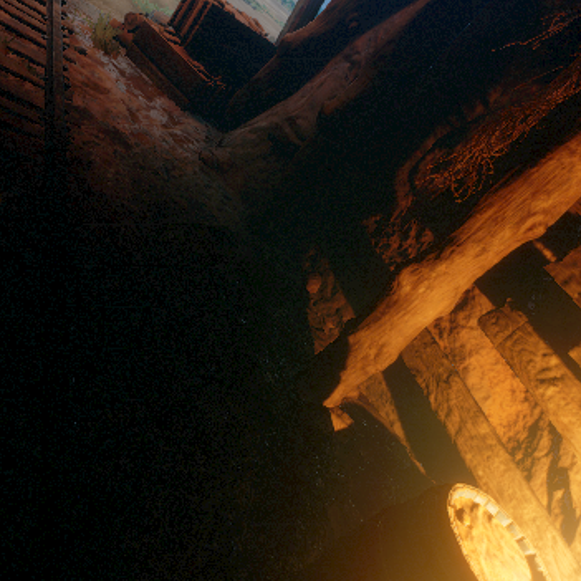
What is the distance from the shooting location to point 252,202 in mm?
5451

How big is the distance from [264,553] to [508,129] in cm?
262

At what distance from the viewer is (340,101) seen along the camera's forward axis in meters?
4.58

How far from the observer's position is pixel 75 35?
564 centimetres

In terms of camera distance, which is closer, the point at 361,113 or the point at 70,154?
the point at 70,154

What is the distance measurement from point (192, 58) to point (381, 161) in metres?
2.90

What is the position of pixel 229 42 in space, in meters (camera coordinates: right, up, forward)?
(-0.74, 2.88, 6.16)

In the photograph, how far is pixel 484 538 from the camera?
2204mm

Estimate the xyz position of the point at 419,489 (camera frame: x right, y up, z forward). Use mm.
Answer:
(902, -1423, 3870)

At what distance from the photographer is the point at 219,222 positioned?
190 inches

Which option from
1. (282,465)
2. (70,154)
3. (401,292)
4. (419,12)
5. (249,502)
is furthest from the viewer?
(419,12)

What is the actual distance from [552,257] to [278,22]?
22976mm

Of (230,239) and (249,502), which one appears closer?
(249,502)

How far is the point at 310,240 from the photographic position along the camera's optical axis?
534 centimetres

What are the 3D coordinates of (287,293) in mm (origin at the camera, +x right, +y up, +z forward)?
(-53, -32, 4811)

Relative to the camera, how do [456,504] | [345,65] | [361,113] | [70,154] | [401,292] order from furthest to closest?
[345,65], [361,113], [70,154], [401,292], [456,504]

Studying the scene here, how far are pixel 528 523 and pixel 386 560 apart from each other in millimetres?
1097

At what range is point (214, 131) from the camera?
6.20 metres

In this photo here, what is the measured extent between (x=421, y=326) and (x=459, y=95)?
6.69 feet

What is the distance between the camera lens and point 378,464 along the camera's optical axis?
378cm

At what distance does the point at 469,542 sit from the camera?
6.93ft

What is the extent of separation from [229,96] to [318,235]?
273cm

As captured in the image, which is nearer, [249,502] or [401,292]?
[249,502]
